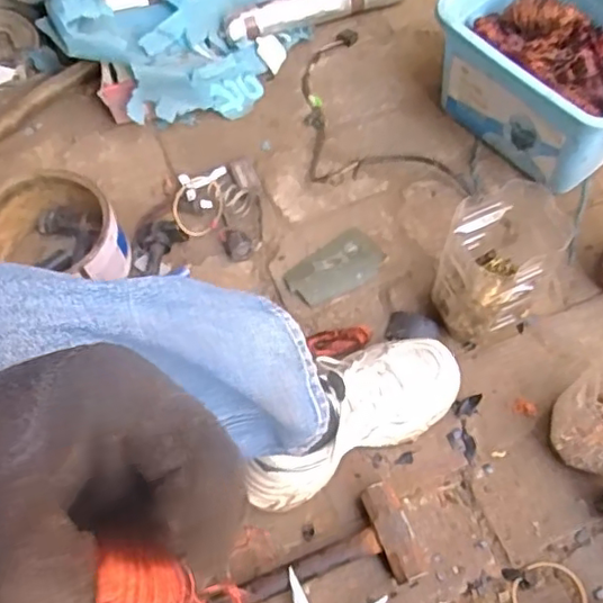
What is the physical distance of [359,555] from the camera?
0.65 meters

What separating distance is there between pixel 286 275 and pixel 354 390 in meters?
0.23

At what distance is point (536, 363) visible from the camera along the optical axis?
738mm

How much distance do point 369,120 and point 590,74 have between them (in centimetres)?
27.5

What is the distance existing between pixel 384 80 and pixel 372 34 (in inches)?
3.13

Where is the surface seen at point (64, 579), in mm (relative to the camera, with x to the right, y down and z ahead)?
(-55, 65, 155)

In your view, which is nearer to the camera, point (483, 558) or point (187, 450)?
point (187, 450)

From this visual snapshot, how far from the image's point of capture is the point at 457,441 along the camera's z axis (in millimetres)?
714

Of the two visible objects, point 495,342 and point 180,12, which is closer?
point 495,342

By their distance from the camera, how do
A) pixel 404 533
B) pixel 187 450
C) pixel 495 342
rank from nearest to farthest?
pixel 187 450 → pixel 404 533 → pixel 495 342

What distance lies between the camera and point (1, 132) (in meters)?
0.92

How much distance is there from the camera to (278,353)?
51.3 cm

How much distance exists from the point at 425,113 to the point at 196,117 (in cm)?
30.7

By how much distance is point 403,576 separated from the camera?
0.64 m

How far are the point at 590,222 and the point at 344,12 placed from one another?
45.0cm

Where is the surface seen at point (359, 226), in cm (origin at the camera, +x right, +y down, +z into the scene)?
(7.4, -9.3, 84.9)

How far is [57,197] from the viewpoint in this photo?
33.16 inches

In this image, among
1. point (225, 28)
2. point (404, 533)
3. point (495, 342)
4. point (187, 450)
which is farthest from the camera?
point (225, 28)

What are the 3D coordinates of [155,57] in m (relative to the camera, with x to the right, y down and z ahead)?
(-0.185, -0.309, 0.894)

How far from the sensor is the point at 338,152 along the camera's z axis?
0.91 metres

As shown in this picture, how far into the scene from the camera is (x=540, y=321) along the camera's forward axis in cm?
76.5

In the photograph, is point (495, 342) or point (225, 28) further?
point (225, 28)

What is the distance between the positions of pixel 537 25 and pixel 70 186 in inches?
23.09
